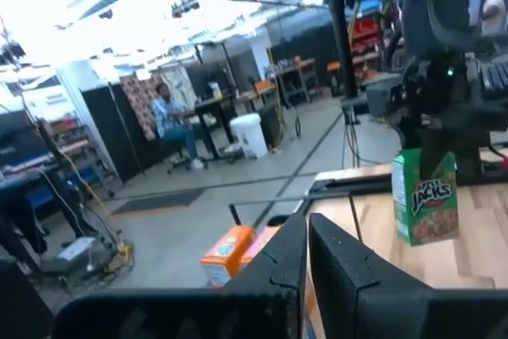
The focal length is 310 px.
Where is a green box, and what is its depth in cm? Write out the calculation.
Location: (425, 206)
Edge pixels: (393, 198), (455, 194)
Apparent size = sqrt((455 - 393)**2 + (198 - 194)**2) = 62 px
Physical size ~ 8.7 cm
Depth = focal length * physical size / apparent size = 310 * 8.7 / 62 = 43.5 cm
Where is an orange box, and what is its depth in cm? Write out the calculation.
Location: (221, 260)
Edge pixels: (208, 276), (253, 230)
Apparent size = sqrt((253 - 208)**2 + (276 - 230)**2) = 64 px
Physical size ~ 8.3 cm
Depth = focal length * physical size / apparent size = 310 * 8.3 / 64 = 40.2 cm
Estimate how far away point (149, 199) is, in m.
4.21
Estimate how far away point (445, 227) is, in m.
0.44
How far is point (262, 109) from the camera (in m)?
4.74
